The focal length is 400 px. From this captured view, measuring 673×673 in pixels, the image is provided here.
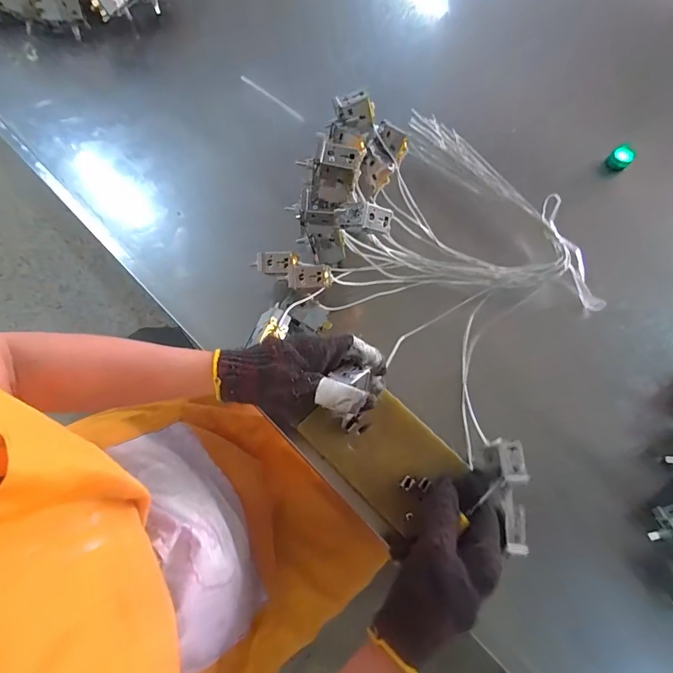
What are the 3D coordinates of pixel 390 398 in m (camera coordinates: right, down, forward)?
(0.060, 0.069, 0.439)

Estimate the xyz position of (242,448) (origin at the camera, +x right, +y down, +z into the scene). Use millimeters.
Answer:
(-131, 157, 554)

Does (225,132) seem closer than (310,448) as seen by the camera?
No

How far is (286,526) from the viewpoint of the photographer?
52.2cm

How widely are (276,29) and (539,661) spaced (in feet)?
6.05

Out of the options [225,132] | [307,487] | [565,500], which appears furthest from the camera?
[225,132]

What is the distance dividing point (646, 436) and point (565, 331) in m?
0.15

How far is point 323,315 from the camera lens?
0.45 meters

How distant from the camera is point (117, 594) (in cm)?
22.9

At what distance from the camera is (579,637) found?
0.49 metres

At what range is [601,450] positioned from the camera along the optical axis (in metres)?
0.47

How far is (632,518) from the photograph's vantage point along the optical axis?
1.408 ft

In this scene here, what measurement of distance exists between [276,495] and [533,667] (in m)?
0.38

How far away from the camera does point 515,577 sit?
1.901 ft

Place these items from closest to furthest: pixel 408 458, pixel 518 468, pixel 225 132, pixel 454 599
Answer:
pixel 454 599, pixel 518 468, pixel 408 458, pixel 225 132

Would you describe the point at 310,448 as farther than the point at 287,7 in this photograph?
No

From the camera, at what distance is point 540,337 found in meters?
0.56

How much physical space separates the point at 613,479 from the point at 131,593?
1.596ft

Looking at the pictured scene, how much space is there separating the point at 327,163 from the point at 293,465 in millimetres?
413

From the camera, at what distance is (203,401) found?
1.795 ft

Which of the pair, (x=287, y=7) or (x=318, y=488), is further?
(x=287, y=7)

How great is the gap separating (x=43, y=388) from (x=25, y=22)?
2.178ft

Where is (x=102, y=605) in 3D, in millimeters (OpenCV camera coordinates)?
(-128, 147, 217)
